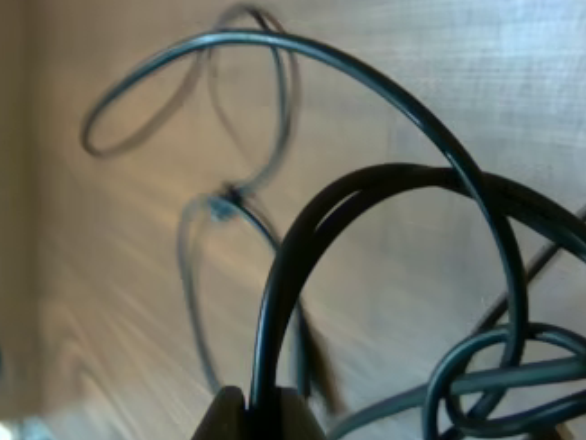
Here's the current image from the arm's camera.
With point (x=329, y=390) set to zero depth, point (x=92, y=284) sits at 29.2 cm.
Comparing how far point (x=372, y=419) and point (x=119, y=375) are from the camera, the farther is point (x=119, y=375).
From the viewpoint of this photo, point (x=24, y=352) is 78.5 cm away.
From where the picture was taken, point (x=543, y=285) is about 18.1 cm away.
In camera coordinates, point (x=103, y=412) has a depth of 58.6 cm.
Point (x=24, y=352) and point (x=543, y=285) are 76.7 cm apart.
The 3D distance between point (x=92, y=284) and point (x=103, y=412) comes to 13.2 cm.
